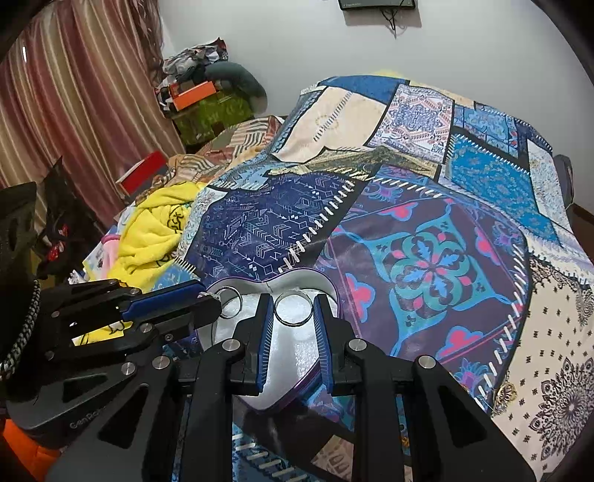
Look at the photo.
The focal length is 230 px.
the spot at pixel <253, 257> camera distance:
21.3 cm
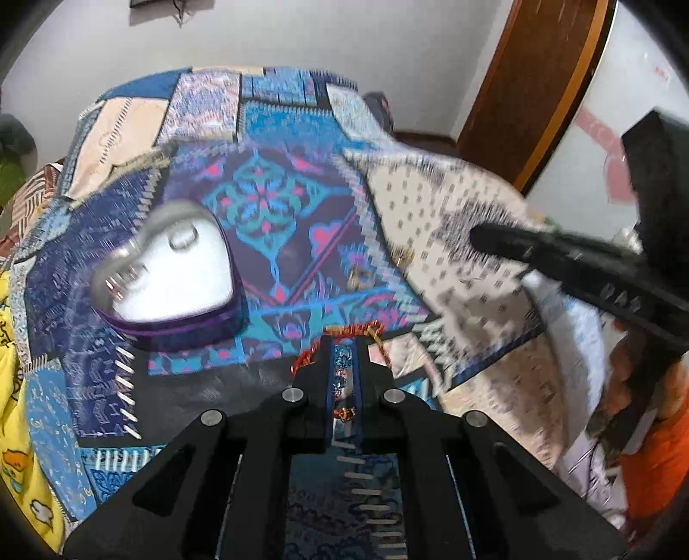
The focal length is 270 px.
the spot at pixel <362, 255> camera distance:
22.4 cm
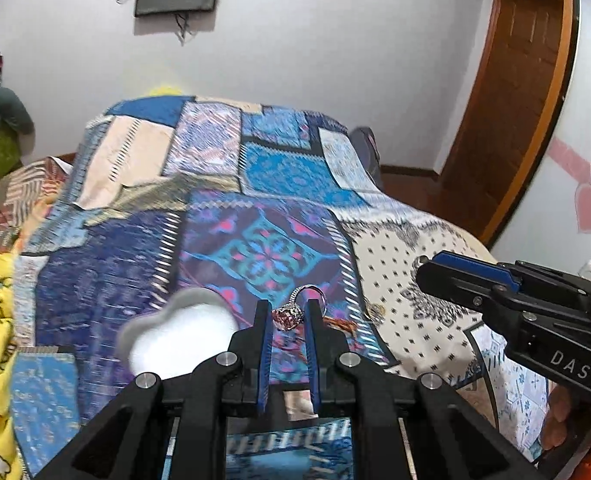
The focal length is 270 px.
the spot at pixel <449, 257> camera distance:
14.6 cm
